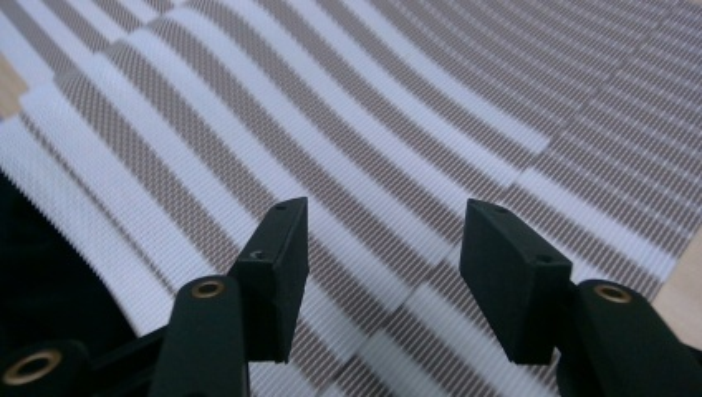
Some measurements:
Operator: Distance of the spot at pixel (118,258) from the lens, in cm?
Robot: 15.5 centimetres.
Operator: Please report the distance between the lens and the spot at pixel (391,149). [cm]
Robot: 17.3 centimetres.
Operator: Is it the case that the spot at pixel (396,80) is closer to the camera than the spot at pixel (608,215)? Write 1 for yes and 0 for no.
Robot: 0
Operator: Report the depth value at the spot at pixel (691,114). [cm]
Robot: 17.3 centimetres.
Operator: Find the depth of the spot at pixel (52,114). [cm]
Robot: 19.3 centimetres.
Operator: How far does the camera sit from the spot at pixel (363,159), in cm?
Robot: 17.2 centimetres.
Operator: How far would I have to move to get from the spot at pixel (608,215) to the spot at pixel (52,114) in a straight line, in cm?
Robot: 27.9 centimetres.
